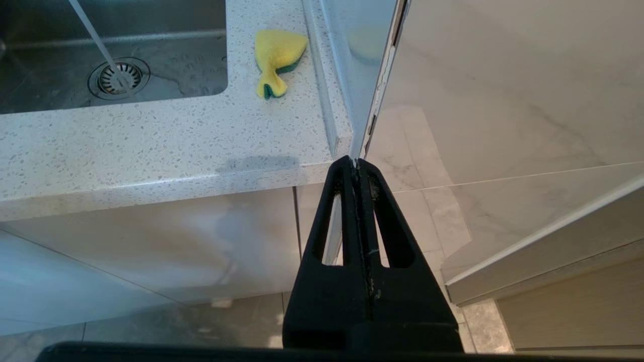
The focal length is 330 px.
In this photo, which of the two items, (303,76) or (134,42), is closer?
(303,76)

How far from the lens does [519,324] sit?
963 mm

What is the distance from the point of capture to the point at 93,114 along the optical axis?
333mm

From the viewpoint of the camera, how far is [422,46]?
178mm

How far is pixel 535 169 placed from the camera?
370 millimetres

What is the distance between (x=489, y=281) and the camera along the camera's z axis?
92.1 cm

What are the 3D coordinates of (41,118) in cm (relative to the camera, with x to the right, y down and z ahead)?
(-28.4, -6.5, 32.8)

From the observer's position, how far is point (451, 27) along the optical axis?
0.169 metres

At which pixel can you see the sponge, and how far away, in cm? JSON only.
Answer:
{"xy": [277, 56], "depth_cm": 35.6}

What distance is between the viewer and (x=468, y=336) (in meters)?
1.046

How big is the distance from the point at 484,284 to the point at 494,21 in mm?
953

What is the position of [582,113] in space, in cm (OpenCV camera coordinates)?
(22.2, -5.9, 27.0)

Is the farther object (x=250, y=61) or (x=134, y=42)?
(x=134, y=42)

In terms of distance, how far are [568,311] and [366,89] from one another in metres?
0.861

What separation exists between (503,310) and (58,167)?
3.922 ft

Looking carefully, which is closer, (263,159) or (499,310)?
(263,159)

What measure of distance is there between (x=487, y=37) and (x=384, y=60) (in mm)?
59

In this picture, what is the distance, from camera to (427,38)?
174mm
